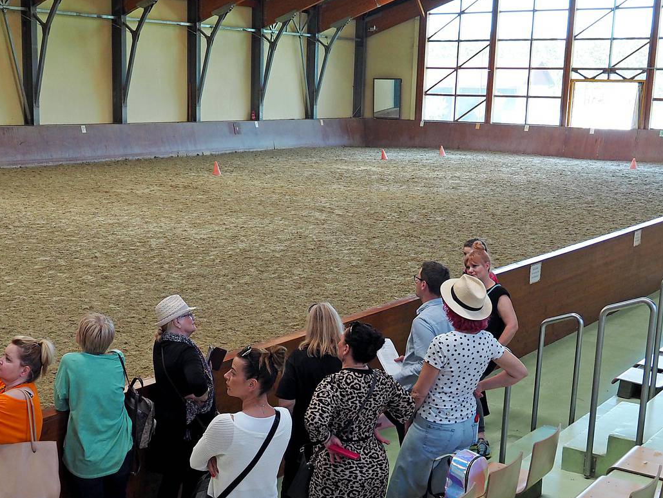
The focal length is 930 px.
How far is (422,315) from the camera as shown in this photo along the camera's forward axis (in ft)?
15.6

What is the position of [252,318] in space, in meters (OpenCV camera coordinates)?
(-0.58, 0.51, 6.69)

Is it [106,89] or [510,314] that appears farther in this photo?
[106,89]

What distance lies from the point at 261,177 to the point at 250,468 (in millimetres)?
13631

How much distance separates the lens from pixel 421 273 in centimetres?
488

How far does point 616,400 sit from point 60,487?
4589 mm

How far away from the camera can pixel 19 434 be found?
332 cm

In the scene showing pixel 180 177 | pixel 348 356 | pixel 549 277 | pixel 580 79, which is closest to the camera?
pixel 348 356

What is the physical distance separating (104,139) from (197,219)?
865cm

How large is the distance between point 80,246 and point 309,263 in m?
2.34

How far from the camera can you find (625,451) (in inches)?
198

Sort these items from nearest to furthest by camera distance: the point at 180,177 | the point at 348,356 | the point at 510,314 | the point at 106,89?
the point at 348,356, the point at 510,314, the point at 180,177, the point at 106,89

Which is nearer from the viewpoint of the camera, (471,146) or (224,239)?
(224,239)

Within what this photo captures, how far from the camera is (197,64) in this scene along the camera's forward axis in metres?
22.2

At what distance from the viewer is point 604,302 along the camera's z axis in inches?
376

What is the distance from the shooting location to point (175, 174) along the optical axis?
16.7 m

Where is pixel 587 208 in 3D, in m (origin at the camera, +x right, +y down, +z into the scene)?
(3.64, -0.57, 13.60)

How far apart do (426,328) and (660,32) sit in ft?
68.6

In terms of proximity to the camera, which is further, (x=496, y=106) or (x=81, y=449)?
(x=496, y=106)

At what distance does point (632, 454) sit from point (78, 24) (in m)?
17.3

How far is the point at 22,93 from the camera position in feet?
60.3

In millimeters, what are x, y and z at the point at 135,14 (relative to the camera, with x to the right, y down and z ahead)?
(-4296, -5117, 20374)

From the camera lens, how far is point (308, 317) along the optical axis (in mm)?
4145
